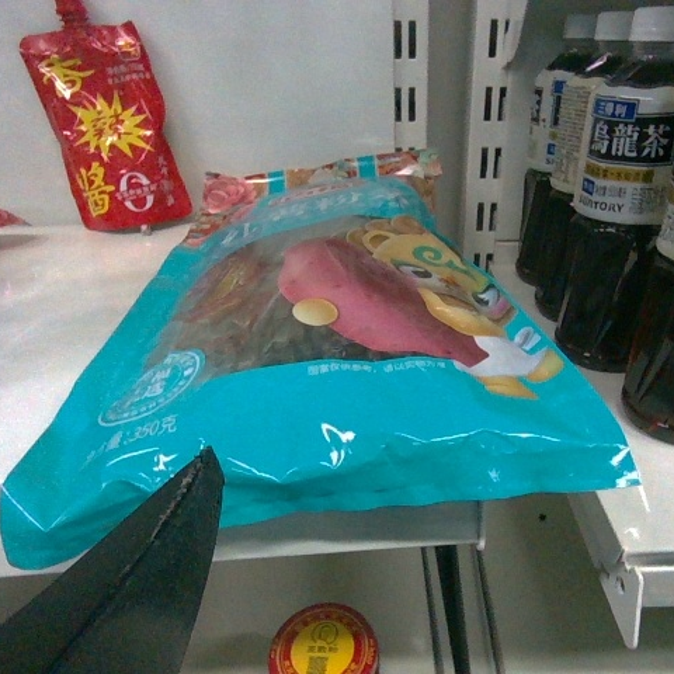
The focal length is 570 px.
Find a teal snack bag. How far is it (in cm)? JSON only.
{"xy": [318, 379], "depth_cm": 20.7}
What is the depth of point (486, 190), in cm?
52.0
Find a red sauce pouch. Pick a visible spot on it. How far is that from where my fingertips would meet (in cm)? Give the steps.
Where the fingertips would meet: pixel (452, 478), depth ≈ 10.0 cm
Red sauce pouch: pixel (94, 127), depth ≈ 44.9 cm
Ahead = object depth − fingertip depth = 44.9 − 10.0 = 34.9 cm
Right of the fingertips ≈ -25.5 cm
Down from the fingertips ≈ -20.2 cm
Distance = √(ahead² + right² + down²) = √(34.9² + (-25.5)² + (-20.2)²) = 47.7 cm
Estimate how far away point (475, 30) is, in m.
0.454
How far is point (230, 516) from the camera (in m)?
0.187
